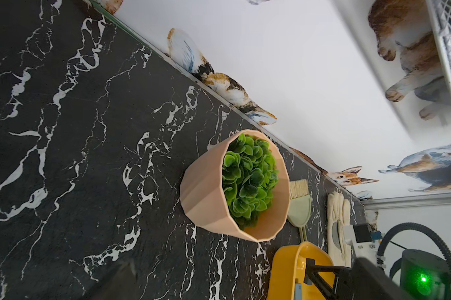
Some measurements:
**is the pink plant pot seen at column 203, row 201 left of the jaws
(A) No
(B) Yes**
B

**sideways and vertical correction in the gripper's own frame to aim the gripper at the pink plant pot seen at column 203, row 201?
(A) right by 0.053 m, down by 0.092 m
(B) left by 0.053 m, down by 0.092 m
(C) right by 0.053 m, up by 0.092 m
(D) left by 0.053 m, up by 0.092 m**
B

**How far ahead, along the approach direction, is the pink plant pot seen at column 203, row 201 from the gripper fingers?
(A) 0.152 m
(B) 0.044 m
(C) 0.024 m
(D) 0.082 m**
A

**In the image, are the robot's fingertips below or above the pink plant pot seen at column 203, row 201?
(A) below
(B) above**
A

